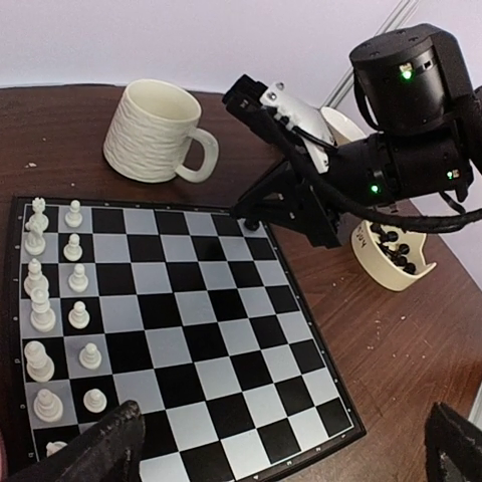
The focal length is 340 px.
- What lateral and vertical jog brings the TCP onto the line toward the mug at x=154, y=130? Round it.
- left by 5 inches, up by 3 inches
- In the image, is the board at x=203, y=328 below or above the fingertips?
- above
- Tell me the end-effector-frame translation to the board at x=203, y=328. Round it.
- left by 3 inches, down by 3 inches, forward by 6 inches
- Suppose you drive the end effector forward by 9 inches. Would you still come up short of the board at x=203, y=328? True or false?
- false
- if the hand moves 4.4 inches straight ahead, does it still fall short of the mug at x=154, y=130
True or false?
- true
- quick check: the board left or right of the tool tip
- left
